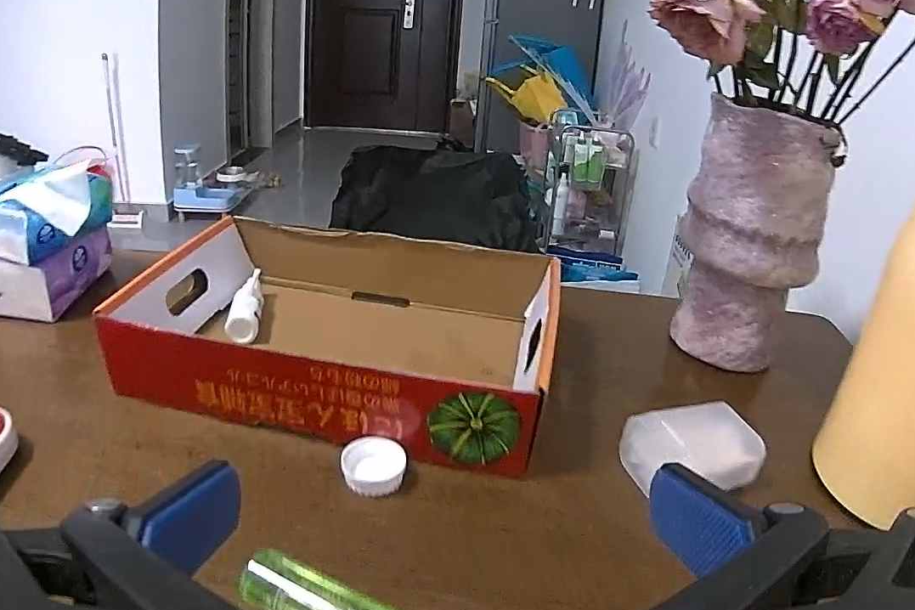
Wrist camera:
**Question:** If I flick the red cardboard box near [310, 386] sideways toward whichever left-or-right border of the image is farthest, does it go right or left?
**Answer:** Right.

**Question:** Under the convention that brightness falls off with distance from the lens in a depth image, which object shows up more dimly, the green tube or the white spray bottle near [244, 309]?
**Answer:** The white spray bottle.

